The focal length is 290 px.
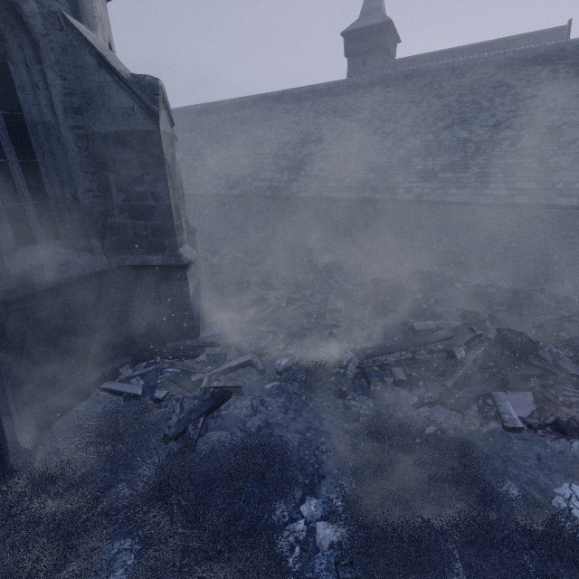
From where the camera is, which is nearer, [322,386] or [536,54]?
[322,386]

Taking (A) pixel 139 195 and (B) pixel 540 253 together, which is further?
(B) pixel 540 253

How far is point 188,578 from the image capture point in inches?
110

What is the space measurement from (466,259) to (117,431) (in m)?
12.5

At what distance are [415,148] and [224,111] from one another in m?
15.1

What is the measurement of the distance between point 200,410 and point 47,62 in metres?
5.81

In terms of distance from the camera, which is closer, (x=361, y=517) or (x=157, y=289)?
(x=361, y=517)

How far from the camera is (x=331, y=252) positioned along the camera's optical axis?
1435 cm

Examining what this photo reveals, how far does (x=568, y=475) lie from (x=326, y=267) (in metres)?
8.48

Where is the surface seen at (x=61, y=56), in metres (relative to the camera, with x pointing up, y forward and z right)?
(3.56, 4.42, -3.49)

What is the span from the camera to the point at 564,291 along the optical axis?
932 centimetres

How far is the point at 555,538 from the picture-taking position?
10.3 ft

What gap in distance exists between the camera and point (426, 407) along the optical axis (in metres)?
5.16

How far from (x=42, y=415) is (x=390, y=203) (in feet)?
40.8

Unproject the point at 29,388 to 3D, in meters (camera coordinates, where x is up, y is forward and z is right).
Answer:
(-1.58, 4.62, -4.16)

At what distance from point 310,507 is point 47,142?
6.58 meters

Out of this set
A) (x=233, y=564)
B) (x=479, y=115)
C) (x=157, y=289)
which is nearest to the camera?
(x=233, y=564)

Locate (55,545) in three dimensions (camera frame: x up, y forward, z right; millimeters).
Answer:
(-2705, 3053, -2466)

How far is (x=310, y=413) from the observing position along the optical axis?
16.5 feet

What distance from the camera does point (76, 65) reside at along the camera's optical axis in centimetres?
462

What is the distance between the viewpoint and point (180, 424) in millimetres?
4629

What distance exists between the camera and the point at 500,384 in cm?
547

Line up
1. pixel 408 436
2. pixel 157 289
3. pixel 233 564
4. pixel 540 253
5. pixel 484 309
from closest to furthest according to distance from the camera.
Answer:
pixel 233 564 < pixel 408 436 < pixel 157 289 < pixel 484 309 < pixel 540 253
